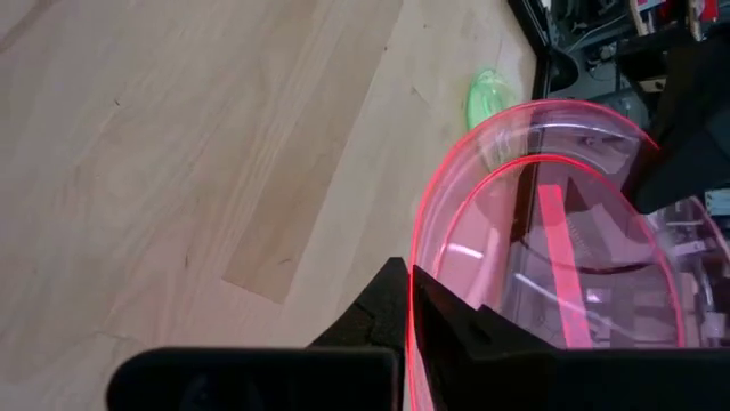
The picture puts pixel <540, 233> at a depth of 144 mm.
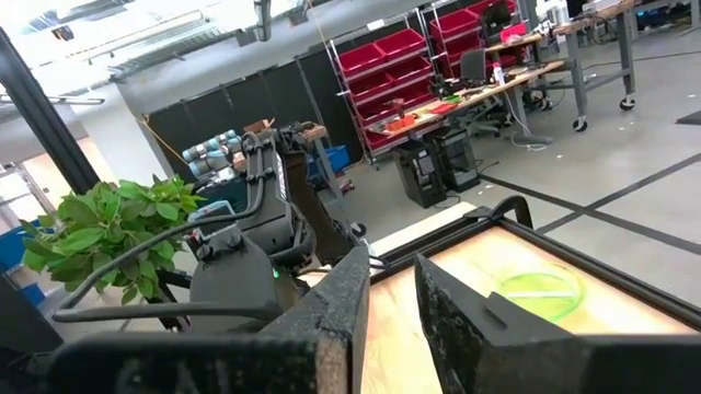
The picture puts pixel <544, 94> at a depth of 4230 mm.
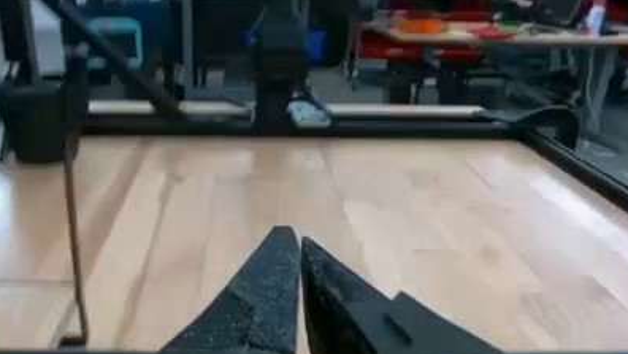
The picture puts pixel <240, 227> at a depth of 499 mm.
